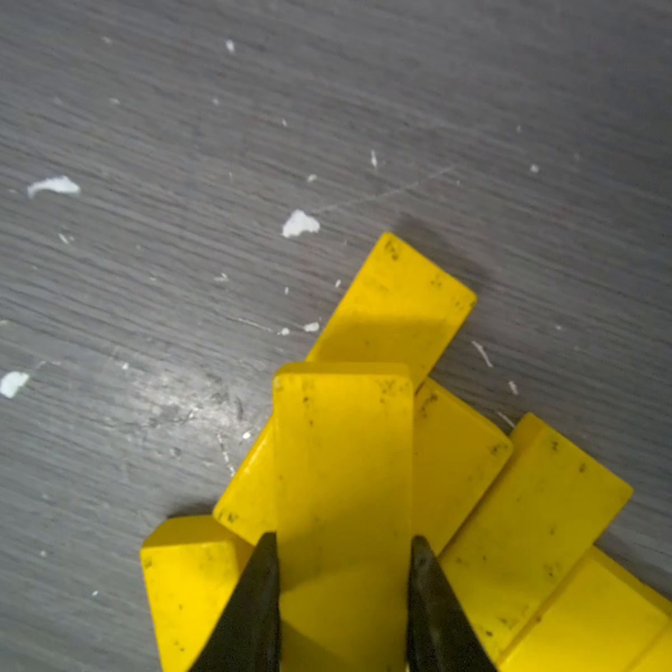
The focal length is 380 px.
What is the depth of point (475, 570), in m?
0.099
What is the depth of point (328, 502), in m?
0.075
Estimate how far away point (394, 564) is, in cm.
7.6
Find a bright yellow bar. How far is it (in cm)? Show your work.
Location: (340, 407)
Edges: (278, 517), (410, 518)
Size in pixels = √((410 − 278)² + (518 − 517)²) = 132 px
Actual size ≈ 2.6 cm
Depth = focal length × actual size / size in pixels = 380 × 2.6 / 132 = 7.5 cm
